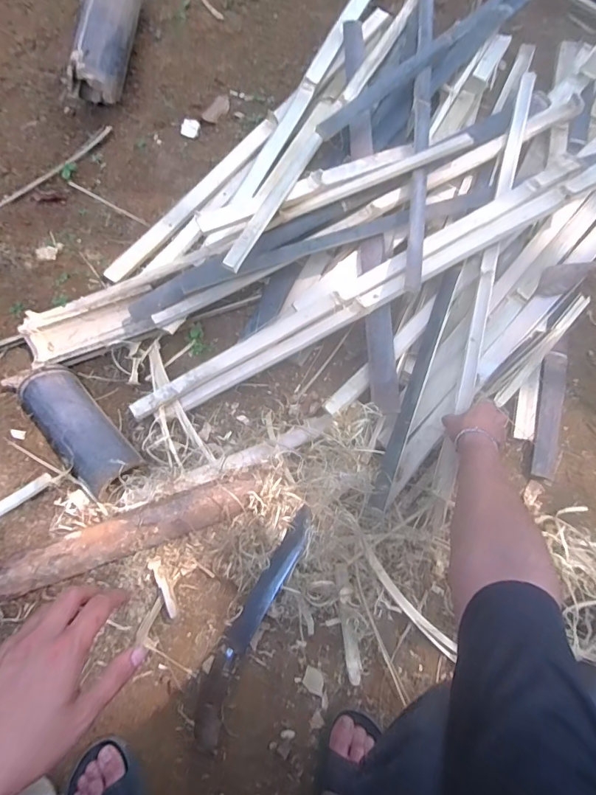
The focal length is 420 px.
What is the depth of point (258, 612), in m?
0.629
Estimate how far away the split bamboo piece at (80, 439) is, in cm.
71.5
